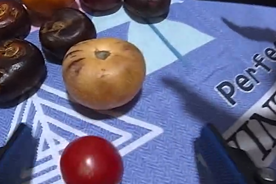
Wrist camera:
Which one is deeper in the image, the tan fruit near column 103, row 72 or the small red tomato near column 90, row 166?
The tan fruit.
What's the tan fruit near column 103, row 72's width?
Approx. 4.5 centimeters.
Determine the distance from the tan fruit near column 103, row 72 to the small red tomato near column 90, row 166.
Approx. 4.6 centimeters.
